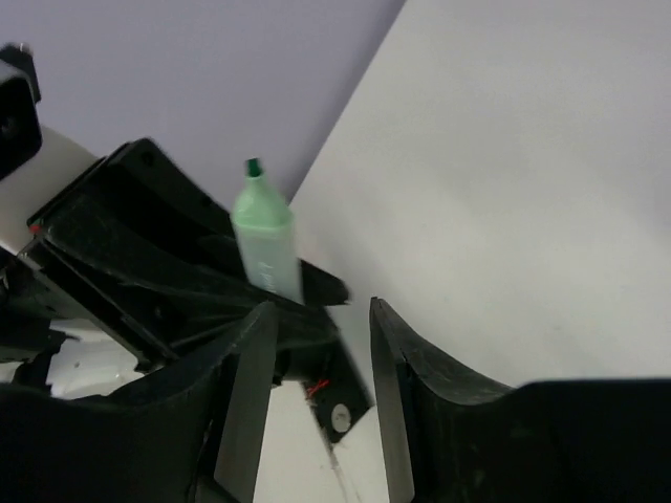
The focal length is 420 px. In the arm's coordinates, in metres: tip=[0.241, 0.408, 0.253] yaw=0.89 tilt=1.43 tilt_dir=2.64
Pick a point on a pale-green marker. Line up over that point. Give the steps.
Pale-green marker: pixel (262, 217)
Going straight down, the gripper lands at: (593, 374)
Offset right in the picture ≈ -0.001 m
Offset up in the picture ≈ 0.029 m
Picture right, in the arm's axes = (cos(yaw), sin(yaw)) = (cos(0.89), sin(0.89)) = (0.629, 0.777)
Picture up, in the arm's axes = (-sin(yaw), cos(yaw)) = (-0.777, 0.629)
Move = offset right × picture right + offset up × picture up = -0.001 × (0.629, 0.777) + 0.029 × (-0.777, 0.629) = (-0.023, 0.017) m
Goal = tip + move = (0.241, 0.408) + (-0.023, 0.017) = (0.218, 0.425) m
Distance to move = √((-0.023)² + 0.017²) = 0.029 m
Lined up to begin with (within 0.02 m)? 0.029 ≥ 0.02, so no
